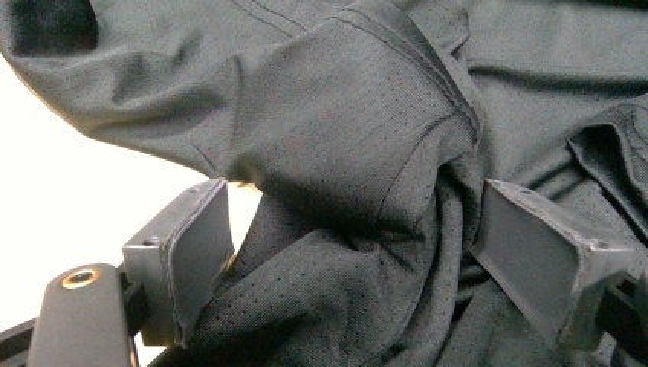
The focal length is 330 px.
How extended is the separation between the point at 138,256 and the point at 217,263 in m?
0.028

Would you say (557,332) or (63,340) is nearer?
(63,340)

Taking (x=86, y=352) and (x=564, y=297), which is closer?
(x=86, y=352)

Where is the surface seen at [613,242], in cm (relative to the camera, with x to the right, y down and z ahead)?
(5.7, 1.2, 6.5)

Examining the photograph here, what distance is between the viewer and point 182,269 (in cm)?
7.0

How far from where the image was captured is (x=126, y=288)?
0.065 meters

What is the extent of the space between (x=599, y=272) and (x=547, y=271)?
0.033ft

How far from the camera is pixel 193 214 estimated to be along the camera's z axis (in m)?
0.077

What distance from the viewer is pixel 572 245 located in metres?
0.067

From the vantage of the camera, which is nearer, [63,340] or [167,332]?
[63,340]

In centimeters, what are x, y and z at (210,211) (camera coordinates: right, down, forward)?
(-2.9, 0.7, 8.4)

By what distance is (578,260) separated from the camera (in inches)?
2.57

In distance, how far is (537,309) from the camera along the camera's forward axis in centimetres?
7.6

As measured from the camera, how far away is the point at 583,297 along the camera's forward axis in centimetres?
6.6

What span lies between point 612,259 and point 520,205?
2.2 cm

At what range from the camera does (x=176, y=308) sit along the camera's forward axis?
0.068 meters

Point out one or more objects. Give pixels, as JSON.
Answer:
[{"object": "sleeve", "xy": [344, 153]}]
